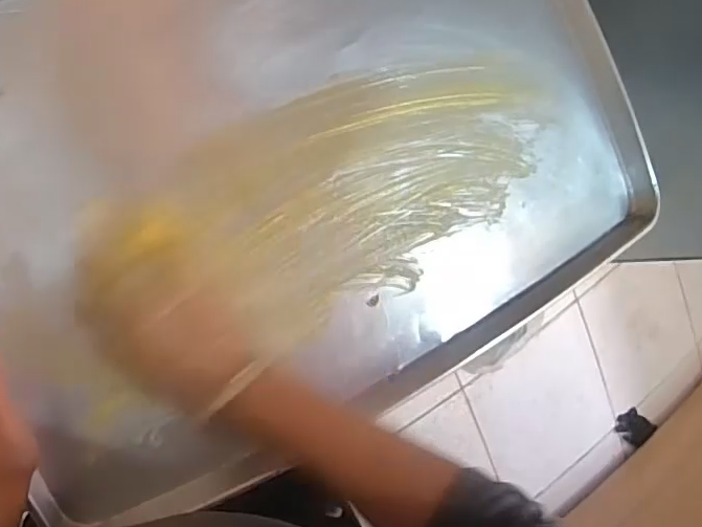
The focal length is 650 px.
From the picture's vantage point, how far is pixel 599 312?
5.249 ft

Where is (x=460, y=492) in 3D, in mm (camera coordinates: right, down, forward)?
(72, 138, 375)

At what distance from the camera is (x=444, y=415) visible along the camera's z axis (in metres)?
1.436

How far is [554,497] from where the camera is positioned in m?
1.493

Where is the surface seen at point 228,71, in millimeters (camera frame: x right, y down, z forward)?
(-85, -137, 441)

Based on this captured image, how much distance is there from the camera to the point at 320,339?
1.544 ft

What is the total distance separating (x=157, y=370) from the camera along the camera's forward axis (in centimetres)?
38.9

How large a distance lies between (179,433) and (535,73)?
1.397ft

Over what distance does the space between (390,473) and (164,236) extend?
20.4 cm

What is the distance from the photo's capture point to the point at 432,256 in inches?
20.29

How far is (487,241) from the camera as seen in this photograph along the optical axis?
53.8cm

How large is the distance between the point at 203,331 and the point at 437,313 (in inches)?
7.90

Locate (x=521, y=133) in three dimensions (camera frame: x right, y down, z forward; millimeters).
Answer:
(154, -109, 549)

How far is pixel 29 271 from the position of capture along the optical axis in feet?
1.295

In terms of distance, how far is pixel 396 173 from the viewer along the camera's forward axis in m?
0.494
